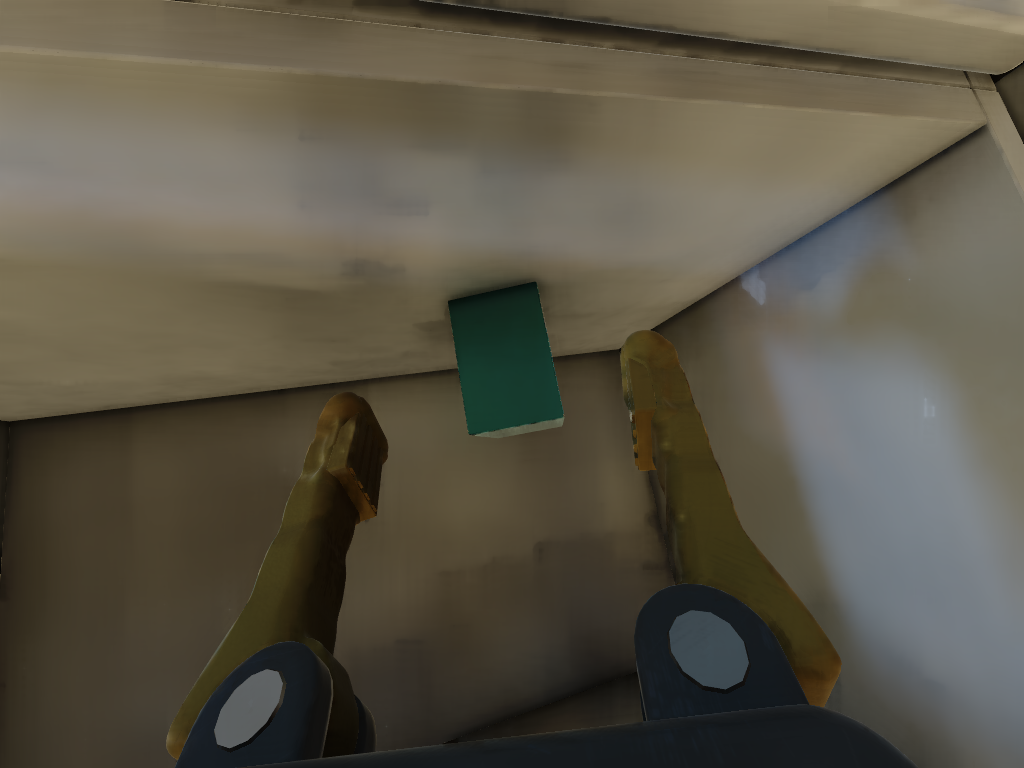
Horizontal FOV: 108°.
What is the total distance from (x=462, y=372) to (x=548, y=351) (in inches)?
1.84

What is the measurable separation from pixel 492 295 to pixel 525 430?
0.089m

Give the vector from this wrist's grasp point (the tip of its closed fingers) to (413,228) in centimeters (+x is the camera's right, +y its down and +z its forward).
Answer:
(-3.1, -6.3, 0.4)

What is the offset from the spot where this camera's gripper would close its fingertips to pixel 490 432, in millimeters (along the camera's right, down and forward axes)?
(-6, 21, 61)

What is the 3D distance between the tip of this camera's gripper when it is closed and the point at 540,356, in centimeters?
6.6

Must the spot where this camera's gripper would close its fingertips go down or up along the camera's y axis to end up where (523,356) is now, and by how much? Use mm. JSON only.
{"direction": "up", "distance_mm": 19}

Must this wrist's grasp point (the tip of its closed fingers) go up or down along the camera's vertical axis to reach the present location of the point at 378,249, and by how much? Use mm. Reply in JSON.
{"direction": "up", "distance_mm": 58}

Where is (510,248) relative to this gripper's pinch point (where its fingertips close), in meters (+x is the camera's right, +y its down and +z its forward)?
(0.005, -0.065, 0.030)

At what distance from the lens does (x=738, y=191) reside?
15.4cm

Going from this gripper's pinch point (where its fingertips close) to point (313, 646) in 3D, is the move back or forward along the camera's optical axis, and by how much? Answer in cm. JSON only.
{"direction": "back", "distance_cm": 6.9}

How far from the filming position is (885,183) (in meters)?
0.169

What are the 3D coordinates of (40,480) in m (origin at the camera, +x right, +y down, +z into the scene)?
(-0.344, 0.070, 0.273)

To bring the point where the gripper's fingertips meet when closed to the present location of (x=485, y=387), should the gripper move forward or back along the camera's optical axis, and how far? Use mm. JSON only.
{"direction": "forward", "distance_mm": 61}

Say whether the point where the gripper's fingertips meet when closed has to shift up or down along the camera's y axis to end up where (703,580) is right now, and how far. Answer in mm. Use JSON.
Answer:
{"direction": "down", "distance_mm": 26}

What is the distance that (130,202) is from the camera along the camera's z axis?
10.6 cm

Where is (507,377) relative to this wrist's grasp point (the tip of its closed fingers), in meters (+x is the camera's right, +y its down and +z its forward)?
(0.003, -0.008, 0.060)

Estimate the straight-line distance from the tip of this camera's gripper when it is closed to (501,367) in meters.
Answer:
0.063

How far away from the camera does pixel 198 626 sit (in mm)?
275

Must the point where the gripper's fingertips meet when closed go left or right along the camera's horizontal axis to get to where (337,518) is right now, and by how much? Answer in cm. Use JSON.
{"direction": "left", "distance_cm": 4.0}

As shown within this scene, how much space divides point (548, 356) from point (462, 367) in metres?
0.046
